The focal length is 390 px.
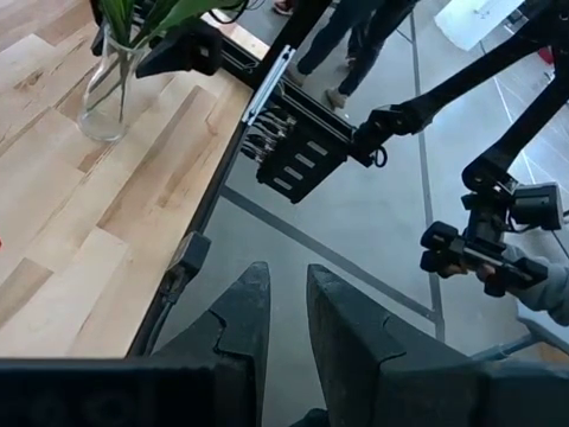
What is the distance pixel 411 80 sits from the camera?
3.830 metres

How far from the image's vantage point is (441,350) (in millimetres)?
64

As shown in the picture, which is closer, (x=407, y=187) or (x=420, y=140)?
(x=407, y=187)

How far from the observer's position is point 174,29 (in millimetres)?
469

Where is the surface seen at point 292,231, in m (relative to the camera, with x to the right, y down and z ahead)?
(0.033, 0.089, 1.850)

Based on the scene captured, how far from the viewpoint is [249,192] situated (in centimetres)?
182.6

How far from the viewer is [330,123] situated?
797mm

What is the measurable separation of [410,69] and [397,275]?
267.5 cm

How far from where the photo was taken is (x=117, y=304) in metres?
0.390

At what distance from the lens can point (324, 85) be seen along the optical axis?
2754 millimetres

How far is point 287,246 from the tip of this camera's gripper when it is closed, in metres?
1.675

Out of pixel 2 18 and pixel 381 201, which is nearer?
pixel 2 18

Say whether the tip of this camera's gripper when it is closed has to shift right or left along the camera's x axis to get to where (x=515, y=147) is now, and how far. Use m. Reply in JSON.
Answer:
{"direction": "right", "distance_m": 0.374}

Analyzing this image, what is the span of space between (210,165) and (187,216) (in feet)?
0.347

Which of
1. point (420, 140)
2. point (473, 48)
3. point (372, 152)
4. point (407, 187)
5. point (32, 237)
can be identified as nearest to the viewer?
point (32, 237)

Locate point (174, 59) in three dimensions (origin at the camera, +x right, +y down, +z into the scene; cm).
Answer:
(-14.0, -19.6, 48.1)

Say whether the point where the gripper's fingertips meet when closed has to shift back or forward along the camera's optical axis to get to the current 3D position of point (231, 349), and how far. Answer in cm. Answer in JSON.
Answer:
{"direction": "back", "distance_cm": 4.9}

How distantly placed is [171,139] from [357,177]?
2.004m

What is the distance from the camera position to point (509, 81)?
5.454 meters

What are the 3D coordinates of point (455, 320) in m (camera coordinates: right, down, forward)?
(0.971, 0.613, 2.243)

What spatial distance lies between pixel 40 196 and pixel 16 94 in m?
0.149

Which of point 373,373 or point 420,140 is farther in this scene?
point 420,140

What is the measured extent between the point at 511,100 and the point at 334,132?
219.47 inches

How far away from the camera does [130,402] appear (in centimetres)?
3.3

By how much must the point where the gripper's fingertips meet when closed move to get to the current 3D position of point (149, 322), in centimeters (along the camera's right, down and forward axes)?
(-14.6, 9.6, 28.8)

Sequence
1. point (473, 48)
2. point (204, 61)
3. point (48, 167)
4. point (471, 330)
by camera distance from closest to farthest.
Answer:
1. point (48, 167)
2. point (204, 61)
3. point (471, 330)
4. point (473, 48)

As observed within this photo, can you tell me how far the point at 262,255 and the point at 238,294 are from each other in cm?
159.1
